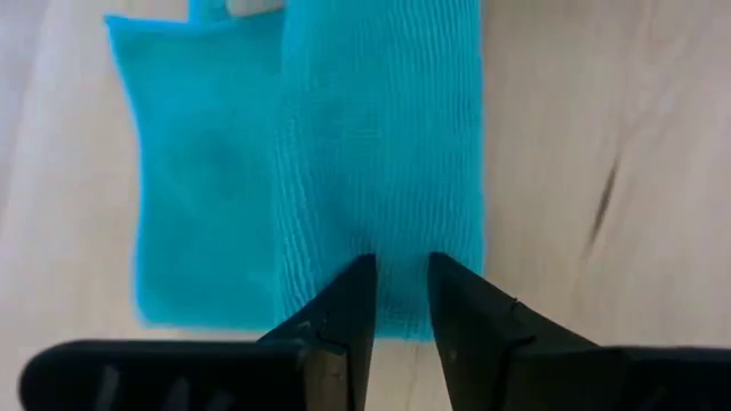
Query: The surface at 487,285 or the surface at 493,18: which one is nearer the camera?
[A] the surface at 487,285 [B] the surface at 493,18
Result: [A] the surface at 487,285
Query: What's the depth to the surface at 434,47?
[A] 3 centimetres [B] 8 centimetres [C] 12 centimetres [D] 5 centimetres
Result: [C] 12 centimetres
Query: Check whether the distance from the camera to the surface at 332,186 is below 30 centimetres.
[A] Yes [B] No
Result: [A] Yes
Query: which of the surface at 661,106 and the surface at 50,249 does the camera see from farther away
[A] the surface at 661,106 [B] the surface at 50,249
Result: [B] the surface at 50,249
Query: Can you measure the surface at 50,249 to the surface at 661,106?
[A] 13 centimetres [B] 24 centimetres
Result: [B] 24 centimetres
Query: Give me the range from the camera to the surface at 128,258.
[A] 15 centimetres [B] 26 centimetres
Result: [A] 15 centimetres
